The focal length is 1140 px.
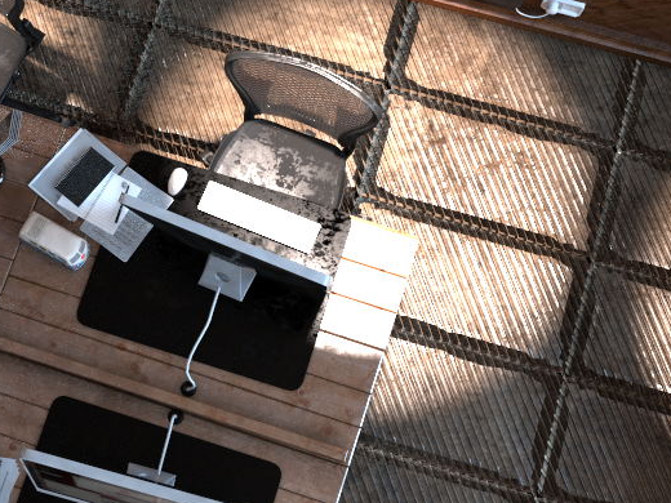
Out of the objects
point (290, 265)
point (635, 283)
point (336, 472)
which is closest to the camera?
point (290, 265)

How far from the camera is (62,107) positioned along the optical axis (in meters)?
4.98

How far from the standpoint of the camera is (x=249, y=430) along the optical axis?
12.8 feet

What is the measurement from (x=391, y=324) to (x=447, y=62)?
1548 millimetres

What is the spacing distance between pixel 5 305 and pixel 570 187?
8.12 ft

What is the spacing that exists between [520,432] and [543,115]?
1.40 metres

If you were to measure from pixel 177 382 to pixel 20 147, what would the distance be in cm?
106

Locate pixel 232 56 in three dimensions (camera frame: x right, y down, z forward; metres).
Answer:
(-0.36, -0.68, 4.00)

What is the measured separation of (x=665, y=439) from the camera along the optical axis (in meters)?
4.84

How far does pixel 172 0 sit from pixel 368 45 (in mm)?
905

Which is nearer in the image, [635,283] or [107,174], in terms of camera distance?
[107,174]

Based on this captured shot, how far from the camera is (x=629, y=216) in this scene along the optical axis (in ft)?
16.6

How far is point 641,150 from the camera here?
5137 millimetres

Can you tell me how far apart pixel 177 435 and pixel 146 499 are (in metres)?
0.51

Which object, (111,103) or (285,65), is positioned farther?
(111,103)

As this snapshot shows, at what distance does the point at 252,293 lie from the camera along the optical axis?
409 centimetres

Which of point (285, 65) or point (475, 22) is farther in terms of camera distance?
point (475, 22)

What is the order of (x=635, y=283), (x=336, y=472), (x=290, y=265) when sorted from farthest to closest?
1. (x=635, y=283)
2. (x=336, y=472)
3. (x=290, y=265)

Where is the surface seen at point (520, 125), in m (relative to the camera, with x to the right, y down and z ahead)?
(0.80, -0.55, 5.12)

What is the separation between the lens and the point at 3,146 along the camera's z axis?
3778 mm

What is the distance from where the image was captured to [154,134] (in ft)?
16.4

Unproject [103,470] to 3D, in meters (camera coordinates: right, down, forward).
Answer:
(-0.69, 0.66, 3.37)

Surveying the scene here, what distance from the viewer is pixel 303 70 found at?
13.2 ft
